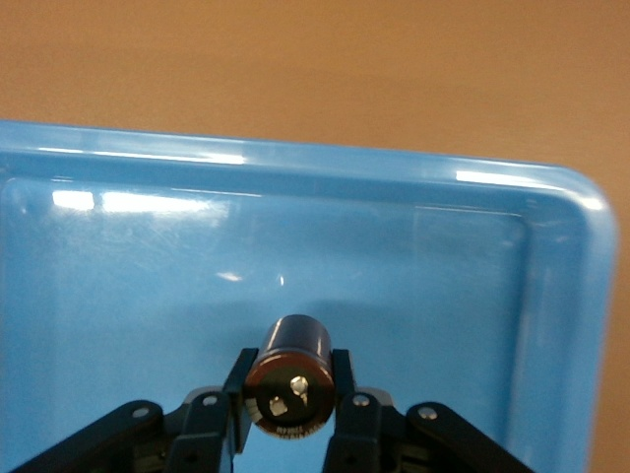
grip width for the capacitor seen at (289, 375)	3 cm.
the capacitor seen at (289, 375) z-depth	13 cm.
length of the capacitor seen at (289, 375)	5 cm.
